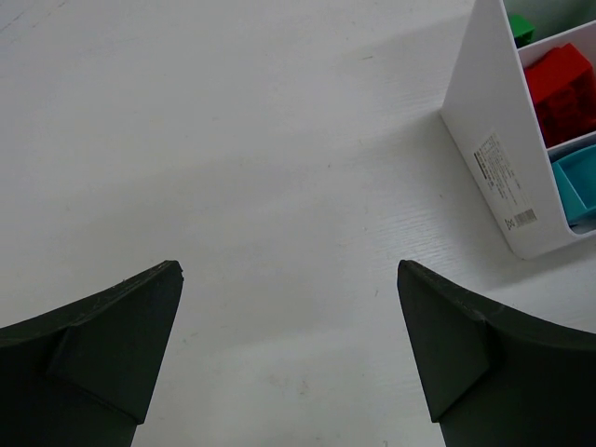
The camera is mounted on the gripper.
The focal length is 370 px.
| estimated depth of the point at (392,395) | 25 cm |
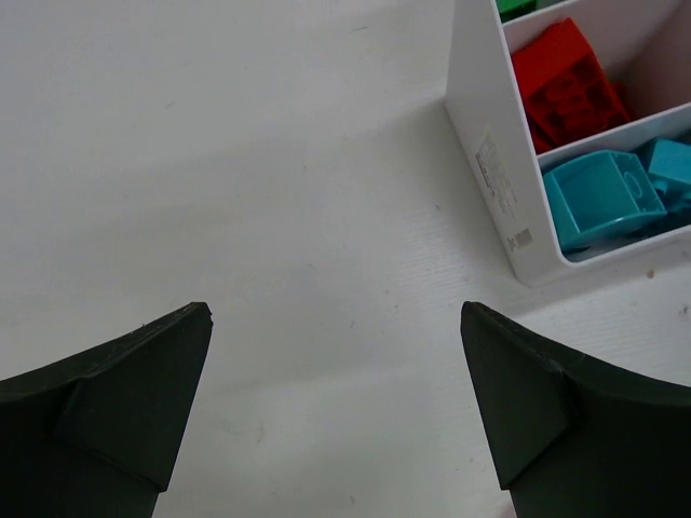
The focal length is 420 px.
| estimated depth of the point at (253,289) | 27 cm |
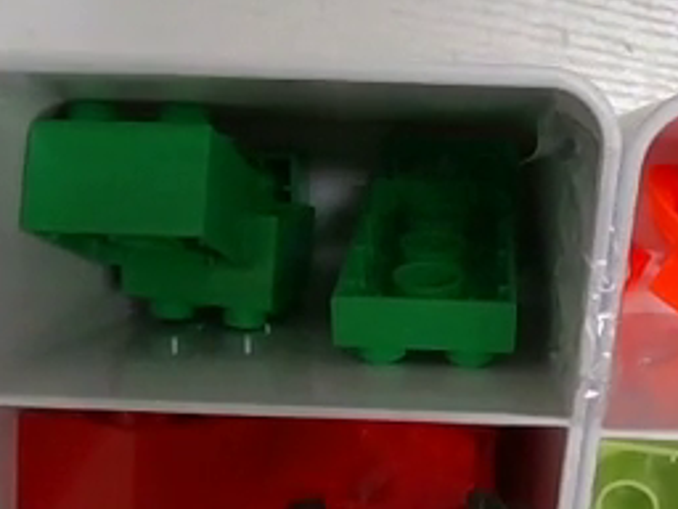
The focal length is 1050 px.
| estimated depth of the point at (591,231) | 13 cm |
